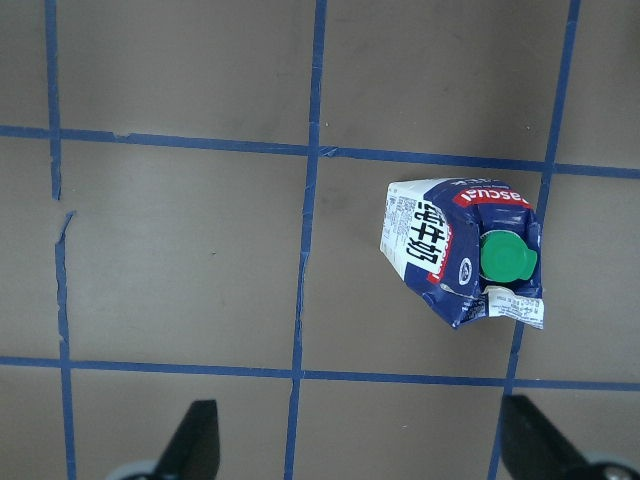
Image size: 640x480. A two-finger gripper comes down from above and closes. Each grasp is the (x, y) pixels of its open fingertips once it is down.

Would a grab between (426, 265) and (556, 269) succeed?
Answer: Yes

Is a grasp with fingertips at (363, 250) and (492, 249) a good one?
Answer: No

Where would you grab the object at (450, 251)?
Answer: [[421, 304], [548, 249]]

